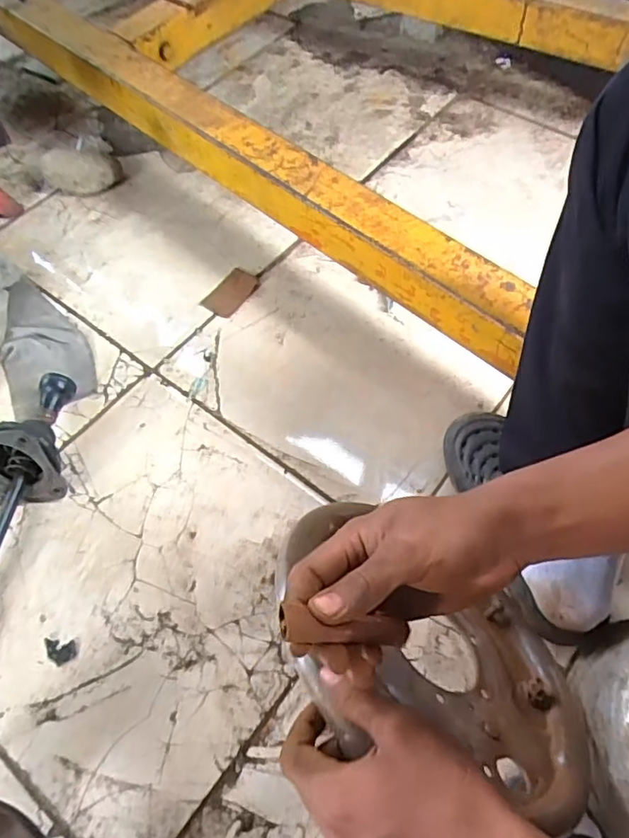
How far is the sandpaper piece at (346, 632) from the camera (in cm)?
30.5
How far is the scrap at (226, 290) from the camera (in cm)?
83.6
